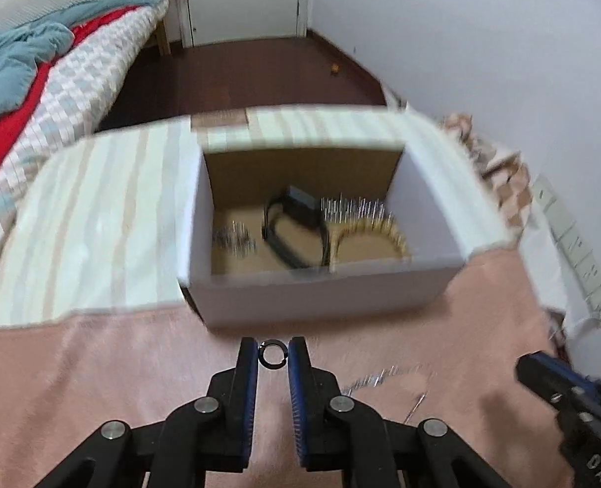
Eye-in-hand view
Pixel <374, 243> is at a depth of 26.9 cm.
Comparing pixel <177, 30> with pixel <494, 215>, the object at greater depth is pixel <177, 30>.
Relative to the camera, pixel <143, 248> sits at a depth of 24.5 cm.
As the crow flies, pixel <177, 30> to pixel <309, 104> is 134.9 cm.
